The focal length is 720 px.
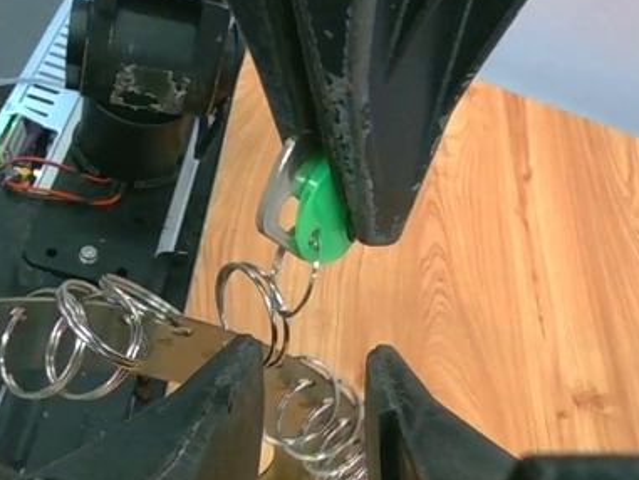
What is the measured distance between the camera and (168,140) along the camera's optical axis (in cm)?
43.4

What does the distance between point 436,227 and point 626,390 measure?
18.0cm

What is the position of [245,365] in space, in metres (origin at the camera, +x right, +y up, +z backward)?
(-0.013, -0.022, -0.128)

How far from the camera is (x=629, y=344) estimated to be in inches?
20.99

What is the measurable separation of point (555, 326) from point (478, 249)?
0.080 m

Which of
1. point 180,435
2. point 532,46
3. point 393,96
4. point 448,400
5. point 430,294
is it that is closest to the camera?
point 180,435

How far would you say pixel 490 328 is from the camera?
1.628ft

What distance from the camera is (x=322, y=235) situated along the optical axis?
5.11 inches

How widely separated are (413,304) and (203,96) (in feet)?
0.661

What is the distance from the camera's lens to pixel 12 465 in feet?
1.129

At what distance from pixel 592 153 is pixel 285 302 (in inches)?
14.73

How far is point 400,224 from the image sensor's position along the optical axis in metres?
0.136

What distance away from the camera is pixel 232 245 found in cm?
46.6

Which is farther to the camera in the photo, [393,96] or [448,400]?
[448,400]

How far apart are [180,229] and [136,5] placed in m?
0.151

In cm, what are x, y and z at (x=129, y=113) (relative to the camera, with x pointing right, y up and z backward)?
(-10.6, 7.0, -40.9)

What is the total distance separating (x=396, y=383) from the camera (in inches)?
4.48

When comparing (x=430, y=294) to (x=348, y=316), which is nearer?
(x=348, y=316)

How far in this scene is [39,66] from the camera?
19.74 inches

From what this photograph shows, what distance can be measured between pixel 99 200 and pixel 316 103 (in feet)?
1.160

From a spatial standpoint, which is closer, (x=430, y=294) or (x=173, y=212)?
(x=173, y=212)

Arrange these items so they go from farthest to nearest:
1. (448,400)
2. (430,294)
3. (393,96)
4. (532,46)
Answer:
1. (532,46)
2. (430,294)
3. (448,400)
4. (393,96)

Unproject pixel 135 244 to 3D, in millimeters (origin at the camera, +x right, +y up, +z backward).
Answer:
(-110, -3, -437)
